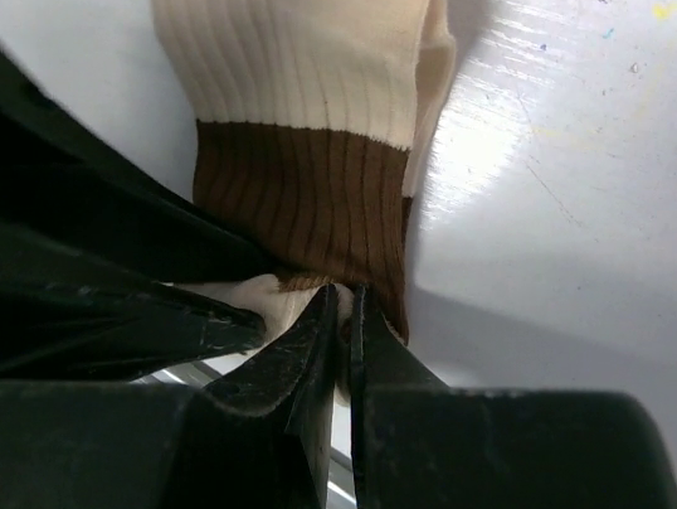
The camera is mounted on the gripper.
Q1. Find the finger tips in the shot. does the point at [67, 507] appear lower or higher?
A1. lower

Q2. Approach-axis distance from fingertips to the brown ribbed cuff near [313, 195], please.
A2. 22 millimetres

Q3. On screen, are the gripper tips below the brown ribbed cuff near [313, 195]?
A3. yes

